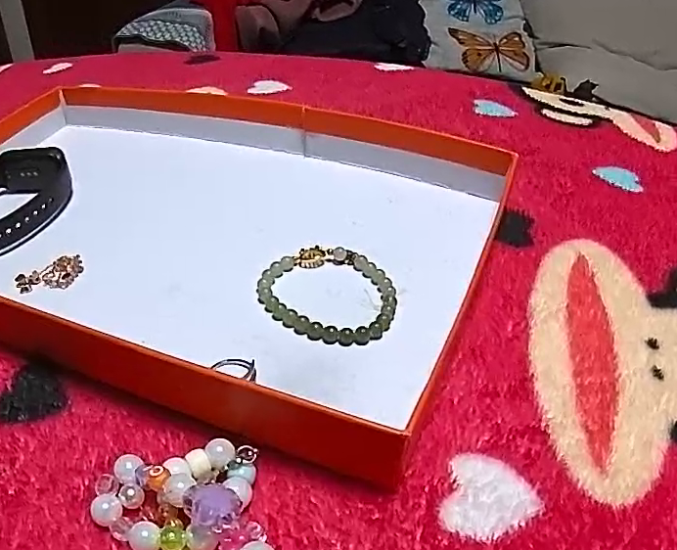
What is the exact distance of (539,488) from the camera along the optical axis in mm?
173

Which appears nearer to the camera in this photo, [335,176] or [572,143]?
[335,176]

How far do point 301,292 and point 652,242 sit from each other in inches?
7.30

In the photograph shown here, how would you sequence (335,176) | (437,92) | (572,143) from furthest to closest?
(437,92) > (572,143) > (335,176)

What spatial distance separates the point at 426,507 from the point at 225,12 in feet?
4.754

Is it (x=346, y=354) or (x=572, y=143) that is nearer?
(x=346, y=354)

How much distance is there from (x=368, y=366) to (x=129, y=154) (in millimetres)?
219

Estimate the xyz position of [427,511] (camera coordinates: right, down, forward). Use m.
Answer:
(0.027, 0.069, 0.167)

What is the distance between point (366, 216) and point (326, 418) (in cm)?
14.6

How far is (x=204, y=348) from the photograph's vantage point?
0.710ft

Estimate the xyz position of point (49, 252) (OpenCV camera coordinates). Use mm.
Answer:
(-138, -16, 267)

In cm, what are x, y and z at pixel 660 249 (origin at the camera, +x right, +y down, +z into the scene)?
(16.7, -2.1, 28.1)

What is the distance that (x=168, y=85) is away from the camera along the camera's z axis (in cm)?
45.9

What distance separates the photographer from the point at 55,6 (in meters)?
2.253

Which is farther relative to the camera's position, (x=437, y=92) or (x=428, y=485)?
(x=437, y=92)

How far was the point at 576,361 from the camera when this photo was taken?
219 mm

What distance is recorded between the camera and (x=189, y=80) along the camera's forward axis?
466mm

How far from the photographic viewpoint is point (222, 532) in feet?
0.502

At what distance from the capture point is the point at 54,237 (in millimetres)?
277

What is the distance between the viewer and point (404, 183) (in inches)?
12.51

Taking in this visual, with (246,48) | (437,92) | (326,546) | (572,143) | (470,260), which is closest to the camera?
(326,546)

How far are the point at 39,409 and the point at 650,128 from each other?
45.5cm

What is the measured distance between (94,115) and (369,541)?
1.104 ft
